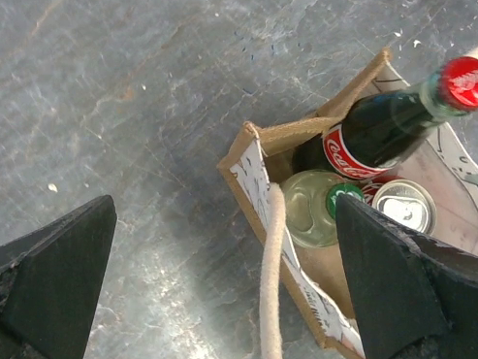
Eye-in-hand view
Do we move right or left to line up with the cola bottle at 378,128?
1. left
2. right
2
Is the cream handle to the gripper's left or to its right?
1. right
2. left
1
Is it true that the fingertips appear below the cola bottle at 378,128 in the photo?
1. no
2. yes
2
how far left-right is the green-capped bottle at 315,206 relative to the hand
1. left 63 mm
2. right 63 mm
2
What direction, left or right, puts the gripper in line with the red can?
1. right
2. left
1
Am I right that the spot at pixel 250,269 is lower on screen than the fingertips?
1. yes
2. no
1
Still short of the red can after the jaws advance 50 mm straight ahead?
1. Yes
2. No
1
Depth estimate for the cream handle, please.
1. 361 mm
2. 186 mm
2
